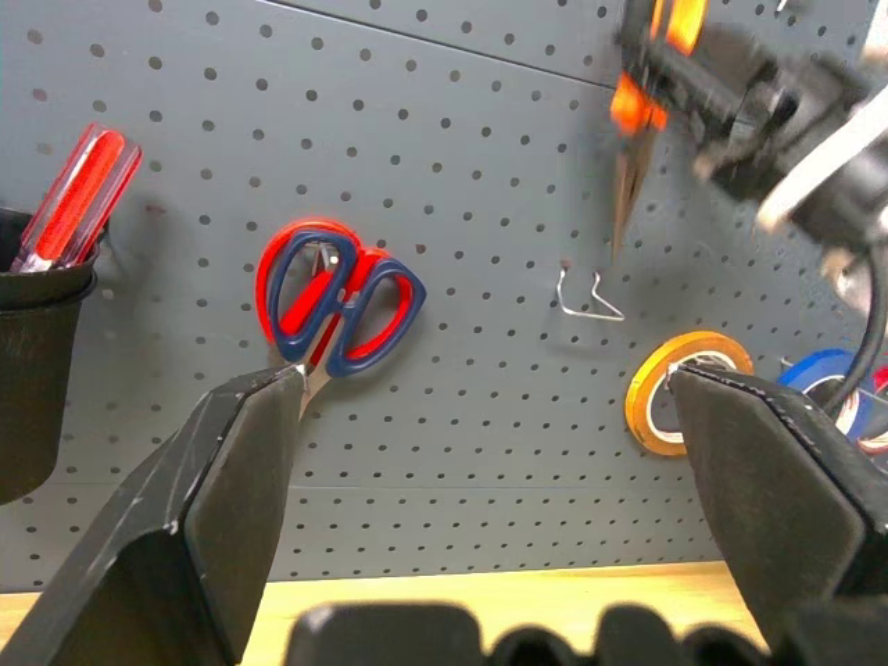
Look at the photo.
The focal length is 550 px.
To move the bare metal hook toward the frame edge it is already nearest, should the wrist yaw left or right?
left
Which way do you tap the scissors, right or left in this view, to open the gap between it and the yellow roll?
left
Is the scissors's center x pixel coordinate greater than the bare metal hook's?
no
